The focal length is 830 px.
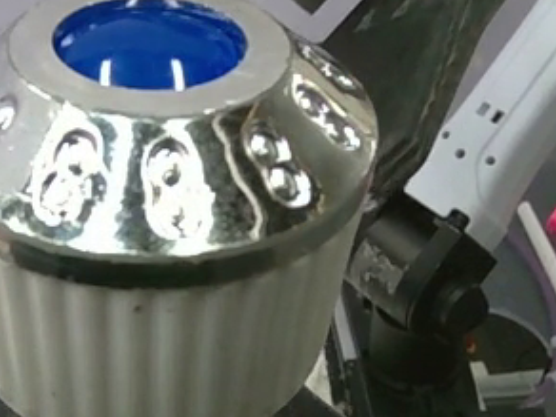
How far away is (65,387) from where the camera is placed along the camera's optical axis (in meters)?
0.064

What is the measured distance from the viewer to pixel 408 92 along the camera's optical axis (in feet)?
0.554

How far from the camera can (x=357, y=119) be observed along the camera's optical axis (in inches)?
2.69

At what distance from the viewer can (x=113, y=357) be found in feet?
0.199

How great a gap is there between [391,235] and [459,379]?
0.134 m

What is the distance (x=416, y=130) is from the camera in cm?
16.4

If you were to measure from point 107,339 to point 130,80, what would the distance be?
20 mm

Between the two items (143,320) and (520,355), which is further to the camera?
(520,355)

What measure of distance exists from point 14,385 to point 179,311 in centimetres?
2.0

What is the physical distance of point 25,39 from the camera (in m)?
0.063

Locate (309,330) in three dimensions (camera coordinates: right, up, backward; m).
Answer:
(0.002, -0.010, -0.070)

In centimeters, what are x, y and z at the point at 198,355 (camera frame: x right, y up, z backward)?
(-0.6, -1.1, -6.2)

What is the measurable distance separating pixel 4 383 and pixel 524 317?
0.619 m

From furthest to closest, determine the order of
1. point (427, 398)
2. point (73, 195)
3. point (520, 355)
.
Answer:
point (520, 355)
point (427, 398)
point (73, 195)

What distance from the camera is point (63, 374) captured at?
6.3cm

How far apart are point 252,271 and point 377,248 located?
45.5 cm

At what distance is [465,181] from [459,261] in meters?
0.047

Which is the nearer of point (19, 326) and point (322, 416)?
point (19, 326)

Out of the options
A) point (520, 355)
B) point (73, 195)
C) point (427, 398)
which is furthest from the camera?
point (520, 355)

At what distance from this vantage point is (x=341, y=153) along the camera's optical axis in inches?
2.54

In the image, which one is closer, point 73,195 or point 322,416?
point 73,195

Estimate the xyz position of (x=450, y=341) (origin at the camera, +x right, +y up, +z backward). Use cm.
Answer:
(10.8, -8.5, -53.4)

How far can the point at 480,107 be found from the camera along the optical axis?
1.663 feet
